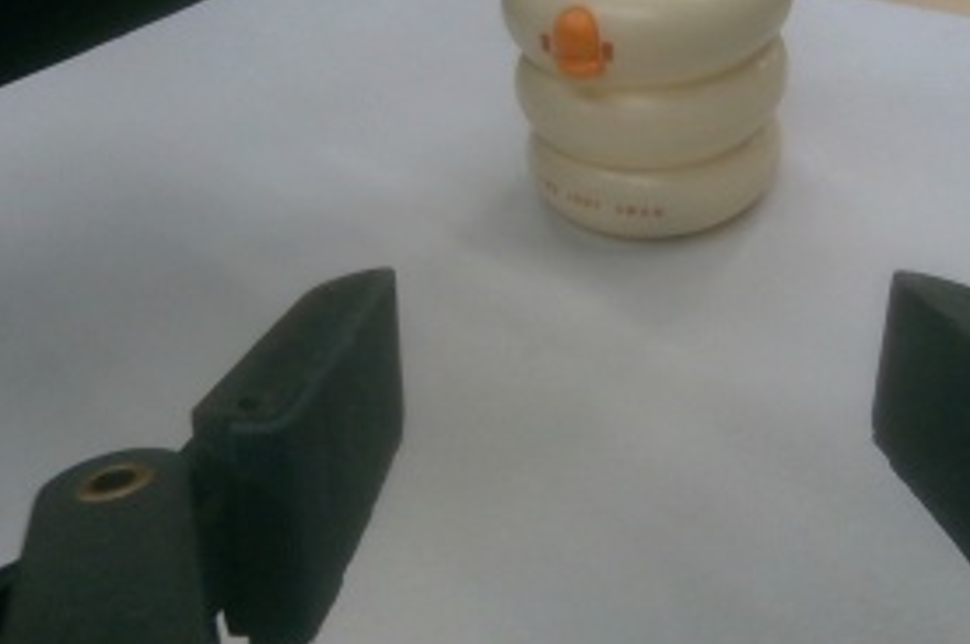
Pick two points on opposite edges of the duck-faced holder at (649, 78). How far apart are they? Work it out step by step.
Real size: about 9.4 cm
Edges: (520, 73), (786, 73)
Size in the image = 786 - 520 = 266 px
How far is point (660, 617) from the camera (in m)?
0.19
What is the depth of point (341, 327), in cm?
8.6
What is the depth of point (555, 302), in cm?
27.6
